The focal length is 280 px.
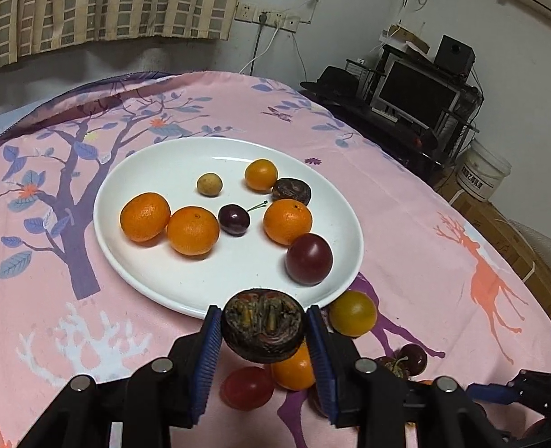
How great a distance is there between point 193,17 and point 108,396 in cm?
102.9

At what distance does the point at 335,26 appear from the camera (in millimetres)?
1172

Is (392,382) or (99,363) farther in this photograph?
(99,363)

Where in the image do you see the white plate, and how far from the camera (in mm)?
[159,259], 210 mm

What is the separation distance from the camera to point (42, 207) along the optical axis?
215 mm

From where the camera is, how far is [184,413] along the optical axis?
5.6cm

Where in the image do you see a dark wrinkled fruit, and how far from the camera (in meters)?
(262, 330), 0.103 meters

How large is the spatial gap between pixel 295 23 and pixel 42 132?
1.21 meters

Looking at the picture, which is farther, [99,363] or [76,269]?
[76,269]

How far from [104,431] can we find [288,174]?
322 millimetres

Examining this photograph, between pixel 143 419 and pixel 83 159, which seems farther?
pixel 83 159

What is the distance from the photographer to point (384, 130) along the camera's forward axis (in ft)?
3.44

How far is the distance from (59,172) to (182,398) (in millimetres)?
331

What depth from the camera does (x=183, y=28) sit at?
2.317 feet

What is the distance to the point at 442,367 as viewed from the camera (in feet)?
0.67

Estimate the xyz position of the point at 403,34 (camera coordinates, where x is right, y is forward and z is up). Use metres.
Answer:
(0.671, 1.080, 0.997)

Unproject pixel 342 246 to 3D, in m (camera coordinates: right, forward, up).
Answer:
(0.066, 0.267, -0.021)

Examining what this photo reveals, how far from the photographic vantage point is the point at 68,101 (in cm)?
33.4

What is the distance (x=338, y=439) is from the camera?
14.4cm
